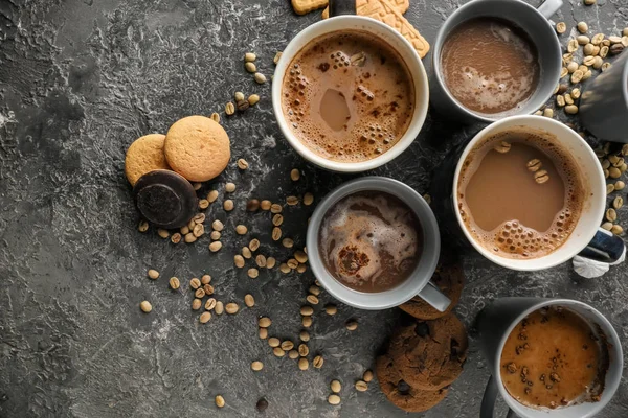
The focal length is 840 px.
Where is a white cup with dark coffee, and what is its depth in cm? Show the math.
Pixel: (533, 195)
Opposite edges: (468, 143), (614, 260)
Size in the image = sqrt((614 - 468)**2 + (260 - 143)**2) = 187 px
True size ~ 11.7 cm
Distance from the camera = focal length * true size / size in the image = 840 * 11.7 / 187 = 52.6 cm
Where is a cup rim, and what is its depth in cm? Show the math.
Pixel: (518, 261)
Opposite edges: (514, 117), (535, 270)
Size in the image = sqrt((535 - 514)**2 + (270 - 117)**2) = 154 px
True size ~ 9.3 cm
Distance from the camera = focal length * true size / size in the image = 840 * 9.3 / 154 = 50.7 cm
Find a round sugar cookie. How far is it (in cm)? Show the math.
Pixel: (197, 148)
Opposite edges: (170, 128), (224, 168)
Size in the image = sqrt((224 - 170)**2 + (168 - 128)**2) = 67 px
True size ~ 4.5 cm
Distance from the camera = focal length * true size / size in the image = 840 * 4.5 / 67 = 56.4 cm
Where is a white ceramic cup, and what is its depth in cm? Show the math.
Pixel: (590, 204)
Opposite edges: (505, 118), (597, 258)
Size in the image = sqrt((597 - 505)**2 + (258 - 118)**2) = 168 px
True size ~ 10.2 cm
Distance from the camera = focal length * true size / size in the image = 840 * 10.2 / 168 = 51.0 cm
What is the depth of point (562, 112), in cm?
57.3
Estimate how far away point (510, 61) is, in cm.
53.0
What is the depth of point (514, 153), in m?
0.529
